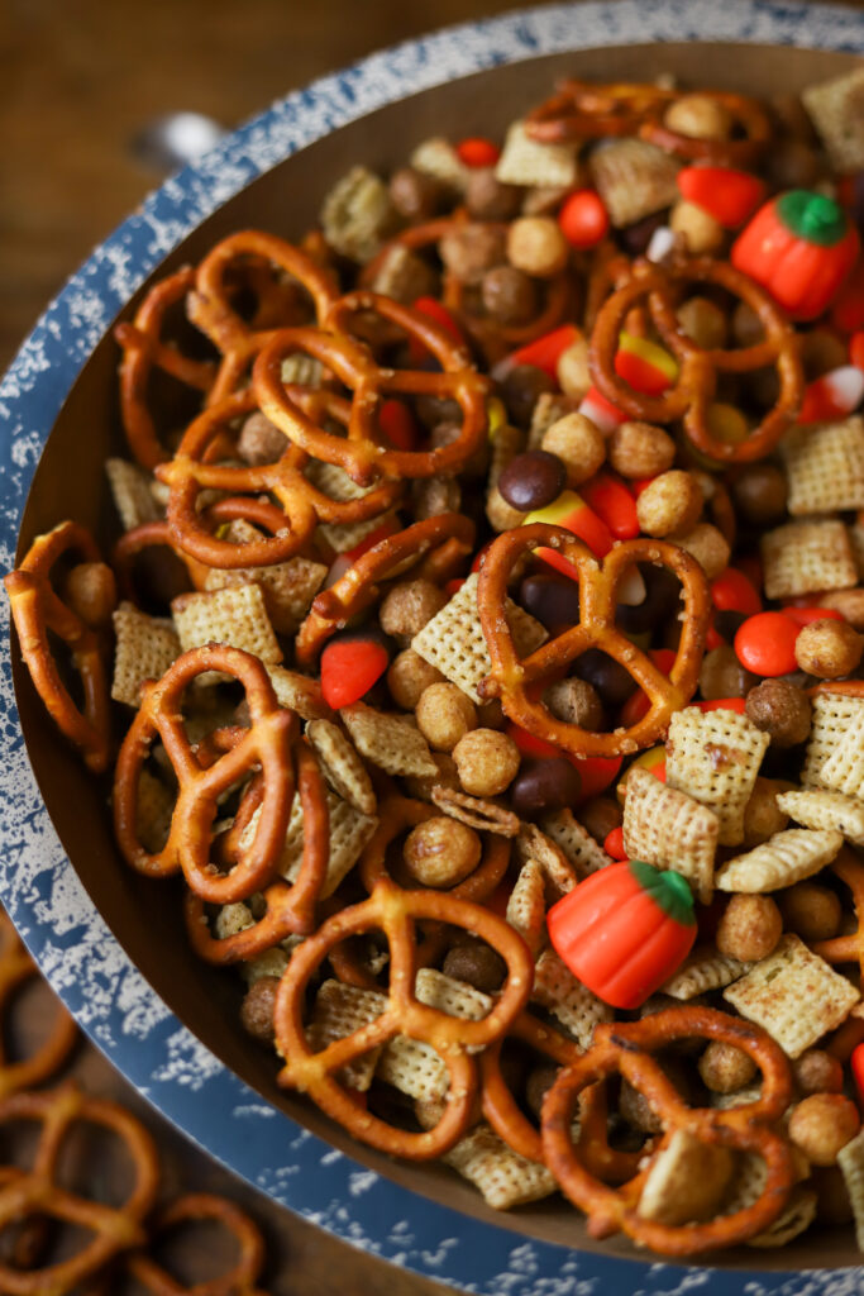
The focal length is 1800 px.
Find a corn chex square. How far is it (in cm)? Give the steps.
Pixel: (715, 763)
Edges: (697, 706), (740, 842)
Size in the image = √((740 − 697)² + (842 − 706)²) = 143 px
Real size ≈ 2.4 cm
Distance = focal length × real size / size in the image = 1800 × 2.4 / 143 = 30.2 cm
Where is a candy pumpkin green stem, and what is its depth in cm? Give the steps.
Pixel: (625, 930)
Edges: (572, 971), (687, 882)
Size in the image = √((687 − 572)² + (971 − 882)²) = 145 px
Real size ≈ 2.4 cm
Distance = focal length × real size / size in the image = 1800 × 2.4 / 145 = 29.8 cm
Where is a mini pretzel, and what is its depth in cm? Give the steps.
Pixel: (397, 1014)
Edges: (343, 1128), (452, 897)
Size in the image = √((452 − 343)² + (1128 − 897)²) = 255 px
Real size ≈ 4.2 cm
Distance = focal length × real size / size in the image = 1800 × 4.2 / 255 = 29.6 cm
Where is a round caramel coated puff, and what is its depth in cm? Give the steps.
Pixel: (442, 852)
Edges: (404, 859), (481, 846)
Size in the image = √((481 − 404)² + (859 − 846)²) = 78 px
Real size ≈ 1.3 cm
Distance = focal length × real size / size in the image = 1800 × 1.3 / 78 = 30.0 cm
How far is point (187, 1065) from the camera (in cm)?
29.6
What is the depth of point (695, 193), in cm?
35.4
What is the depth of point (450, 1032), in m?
0.29
